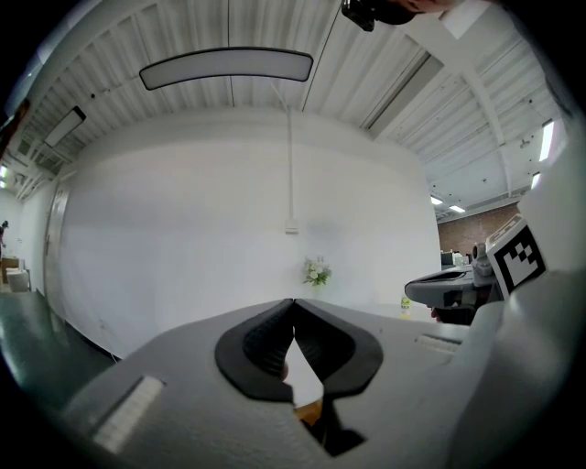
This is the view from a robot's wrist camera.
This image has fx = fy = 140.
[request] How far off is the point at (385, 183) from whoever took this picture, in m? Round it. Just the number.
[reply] 1.18
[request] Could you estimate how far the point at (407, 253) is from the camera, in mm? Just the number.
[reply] 1090
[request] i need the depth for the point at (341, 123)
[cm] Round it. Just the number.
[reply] 123
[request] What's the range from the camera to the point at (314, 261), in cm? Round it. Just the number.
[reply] 77
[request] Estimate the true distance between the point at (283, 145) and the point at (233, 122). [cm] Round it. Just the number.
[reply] 54
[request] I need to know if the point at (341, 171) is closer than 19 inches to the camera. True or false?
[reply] False
